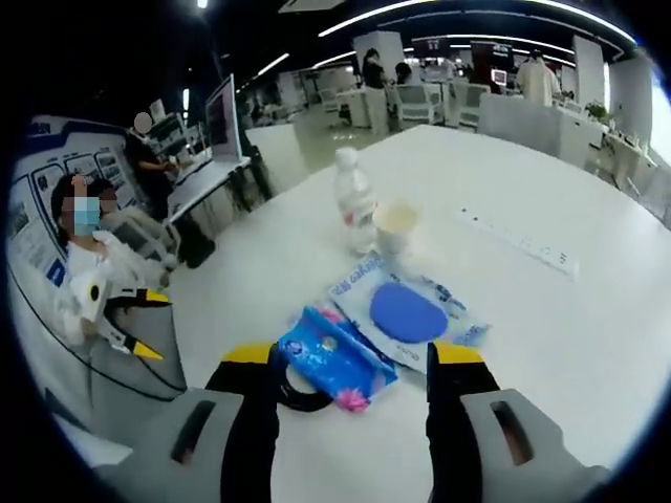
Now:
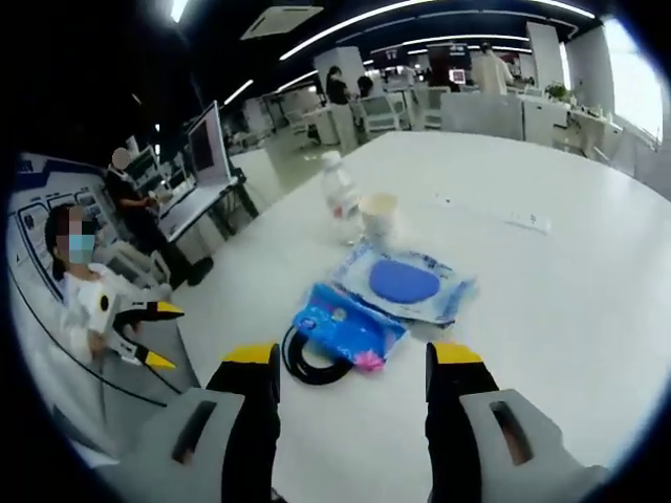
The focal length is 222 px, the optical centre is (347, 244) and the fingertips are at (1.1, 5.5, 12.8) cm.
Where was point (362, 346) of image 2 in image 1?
[349, 382]
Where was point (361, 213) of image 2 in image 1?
[374, 225]
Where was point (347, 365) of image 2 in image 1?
[328, 398]
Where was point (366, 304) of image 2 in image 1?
[360, 337]
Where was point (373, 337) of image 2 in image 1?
[362, 376]
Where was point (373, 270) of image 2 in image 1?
[377, 294]
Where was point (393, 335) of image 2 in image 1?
[383, 379]
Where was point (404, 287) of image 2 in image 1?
[406, 322]
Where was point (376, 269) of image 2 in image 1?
[381, 293]
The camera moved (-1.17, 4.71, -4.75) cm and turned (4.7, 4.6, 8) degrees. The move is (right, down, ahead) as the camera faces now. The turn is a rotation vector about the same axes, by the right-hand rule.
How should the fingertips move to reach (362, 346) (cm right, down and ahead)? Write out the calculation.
Match in image 1: (349, 382)
Lens distortion: too large to triangulate
Depth by eye ≈ 24.3 cm
Right of the camera ≈ 1.7 cm
Down from the camera ≈ 12.0 cm
From the fingertips = (right, down, depth) - fingertips = (1.7, 12.0, 24.3) - (1.1, 5.5, 12.8) = (0.6, 6.5, 11.5) cm
Between the fingers? no
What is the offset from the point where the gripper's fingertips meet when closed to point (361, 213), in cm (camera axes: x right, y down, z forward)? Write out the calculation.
Match in image 1: (374, 225)
Lens distortion: small
Without the rotation = (374, 225) rotated by (-4.7, -4.6, -8) degrees = (354, 241)
Parallax in y = 241 - 213 = 28 px
Pixels from centre = 241 - 244 = -3 px
Depth = (focal length × move down - pixels from centre × move ahead) / parallax = (222 × 4.71 - (-3) × (-4.75)) / 28 = (1045.62 - 14.25) / 28 = 1031.37 / 28 = 36.8 cm
Right of the camera ≈ 2.2 cm
Down from the camera ≈ -5.3 cm
From the fingertips = (right, down, depth) - fingertips = (2.2, -5.3, 36.8) - (1.1, 5.5, 12.8) = (1.1, -10.8, 24.0) cm
Between the fingers? no
